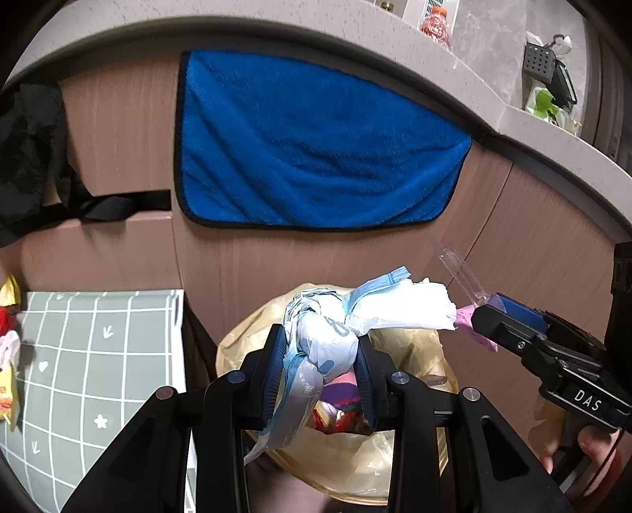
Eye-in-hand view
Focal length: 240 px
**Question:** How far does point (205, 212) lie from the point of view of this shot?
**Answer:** Roughly 0.206 meters.

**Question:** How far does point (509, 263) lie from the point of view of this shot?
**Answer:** Roughly 0.275 meters.

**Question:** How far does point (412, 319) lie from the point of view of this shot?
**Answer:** Roughly 0.101 meters.

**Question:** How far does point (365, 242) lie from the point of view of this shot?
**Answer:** Roughly 0.324 meters.

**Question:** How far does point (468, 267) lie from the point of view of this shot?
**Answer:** Roughly 0.346 meters.

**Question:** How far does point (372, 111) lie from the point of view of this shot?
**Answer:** Roughly 0.198 meters.

